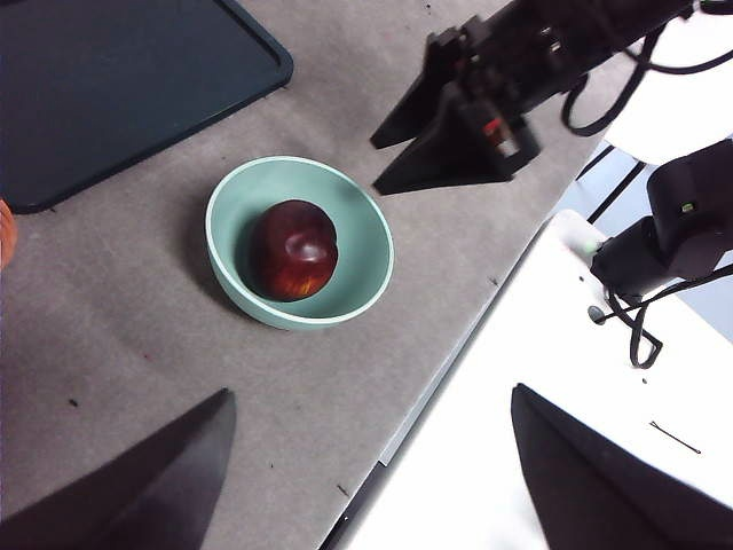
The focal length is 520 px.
1. What is the distance between the camera and pixel (41, 133)? Use cm.
33.8 cm.
2. Please tell me the depth of pixel (590, 421) as seen from the camera. Use cm.
That's 42.7 cm.
3. What's the camera's distance to pixel (7, 410)? Use cm.
26.5 cm or so.
4. Where along the depth axis is pixel (551, 135), counting from the camera? Use cm.
It's 59.4 cm away.
5. Camera distance of pixel (548, 460)? Use cm.
Pixel (548, 460) sits about 10.0 cm away.
